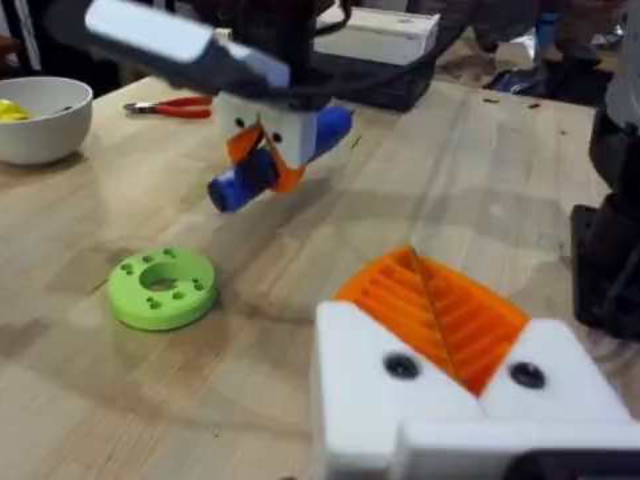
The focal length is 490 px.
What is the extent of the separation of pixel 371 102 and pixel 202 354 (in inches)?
22.56

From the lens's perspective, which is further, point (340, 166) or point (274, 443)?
point (340, 166)

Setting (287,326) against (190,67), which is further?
(287,326)

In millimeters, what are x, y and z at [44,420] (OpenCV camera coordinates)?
(-179, 118, 306)

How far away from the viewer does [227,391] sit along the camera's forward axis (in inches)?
13.23

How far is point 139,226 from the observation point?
0.49 meters

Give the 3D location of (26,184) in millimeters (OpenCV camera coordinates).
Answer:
(-338, -64, 541)

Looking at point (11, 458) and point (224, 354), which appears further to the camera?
point (224, 354)

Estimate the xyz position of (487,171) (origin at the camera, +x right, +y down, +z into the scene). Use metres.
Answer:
(0.216, -0.089, 0.644)

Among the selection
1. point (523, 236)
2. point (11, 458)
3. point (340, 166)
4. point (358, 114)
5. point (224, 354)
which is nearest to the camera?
point (11, 458)

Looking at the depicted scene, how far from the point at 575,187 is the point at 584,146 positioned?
147 millimetres

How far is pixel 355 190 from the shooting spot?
58.0 cm

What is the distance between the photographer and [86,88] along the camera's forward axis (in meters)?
0.60

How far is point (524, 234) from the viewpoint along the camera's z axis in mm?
532

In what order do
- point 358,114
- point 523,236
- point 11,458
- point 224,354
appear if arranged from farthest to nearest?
point 358,114
point 523,236
point 224,354
point 11,458

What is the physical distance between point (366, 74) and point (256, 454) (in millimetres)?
643

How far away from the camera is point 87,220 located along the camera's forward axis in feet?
1.61

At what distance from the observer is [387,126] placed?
29.48 inches

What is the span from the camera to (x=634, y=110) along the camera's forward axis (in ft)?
1.24

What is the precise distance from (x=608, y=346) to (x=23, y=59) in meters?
3.04

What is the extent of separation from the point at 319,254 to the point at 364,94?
0.42m

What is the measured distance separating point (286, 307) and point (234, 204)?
10.4cm

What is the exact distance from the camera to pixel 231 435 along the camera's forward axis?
0.31 m
